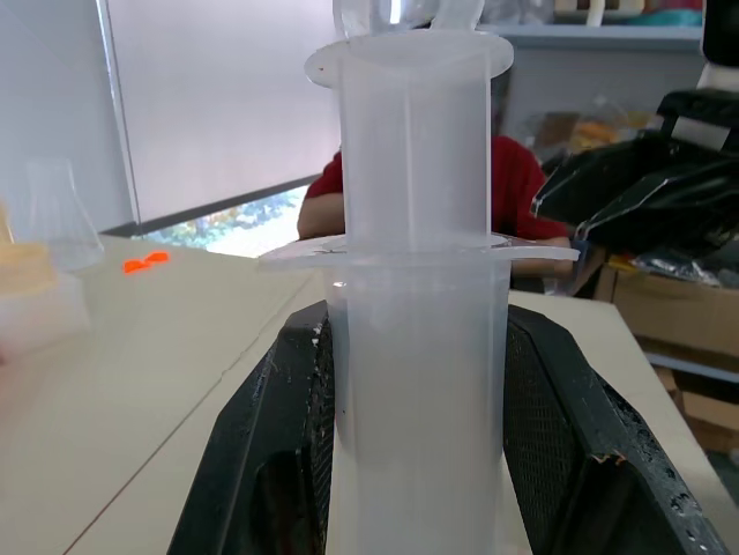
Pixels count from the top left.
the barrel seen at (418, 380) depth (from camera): 82mm
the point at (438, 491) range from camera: 89mm
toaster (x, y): no toaster in view
